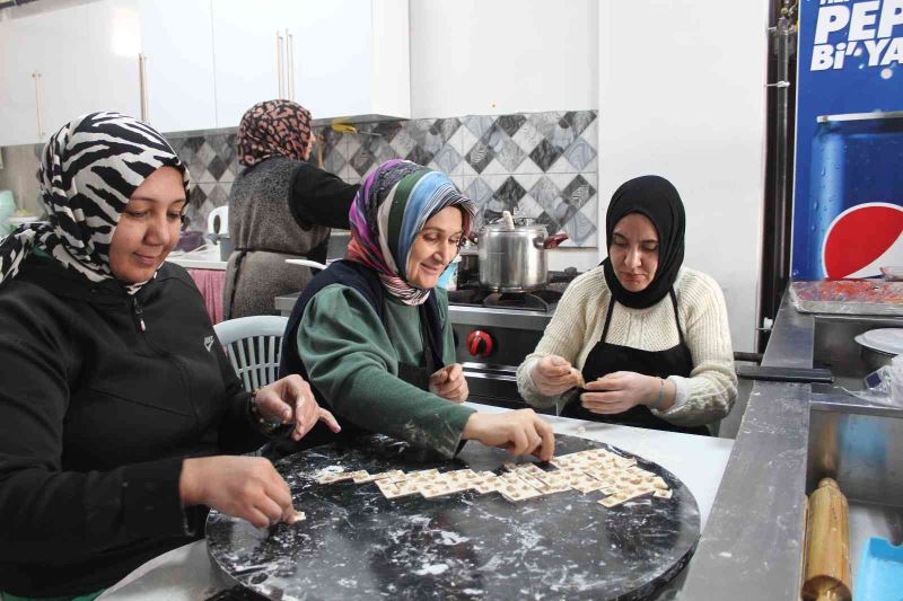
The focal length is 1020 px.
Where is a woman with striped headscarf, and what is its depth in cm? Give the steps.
Position in the image: (397, 321)
Opposite edges: (368, 177), (427, 445)
Span in pixels = sqrt((427 - 368)**2 + (445 - 177)**2) = 274 px
True span ~ 59.6 cm
Depth = focal length * true span / span in pixels = 1020 * 59.6 / 274 = 221.9 cm
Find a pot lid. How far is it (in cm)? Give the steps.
Position in the image: (517, 228)
Opposite edges: (483, 227), (545, 229)
Span in pixels = sqrt((545 - 483)**2 + (229 - 227)**2) = 62 px
True span ~ 20.7 cm
Depth = focal length * true span / span in pixels = 1020 * 20.7 / 62 = 340.5 cm
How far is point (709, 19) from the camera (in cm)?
351.5
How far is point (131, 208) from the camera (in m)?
1.870
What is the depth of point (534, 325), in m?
3.256
